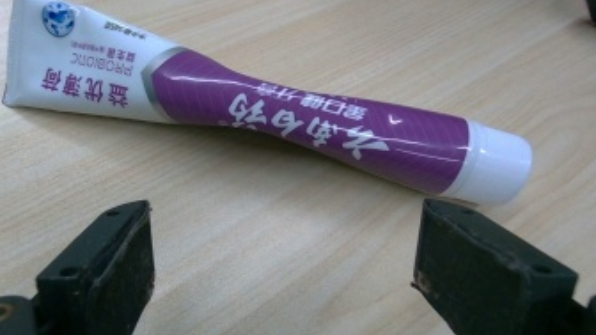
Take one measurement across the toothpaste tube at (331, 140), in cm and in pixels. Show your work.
True span: about 19.4 cm
Endpoints: (9, 43), (513, 196)
Apparent span = sqrt((513 - 9)^2 + (196 - 43)^2) = 527 px
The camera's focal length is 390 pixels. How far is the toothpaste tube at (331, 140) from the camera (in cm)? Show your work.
Depth = focal length * true span / apparent span = 390 * 19.4 / 527 = 14.4 cm
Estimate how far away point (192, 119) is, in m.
0.140
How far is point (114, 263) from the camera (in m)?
0.074
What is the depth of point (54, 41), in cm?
14.4
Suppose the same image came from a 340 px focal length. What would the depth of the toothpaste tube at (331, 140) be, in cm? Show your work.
Depth = focal length * true span / apparent span = 340 * 19.4 / 527 = 12.5 cm
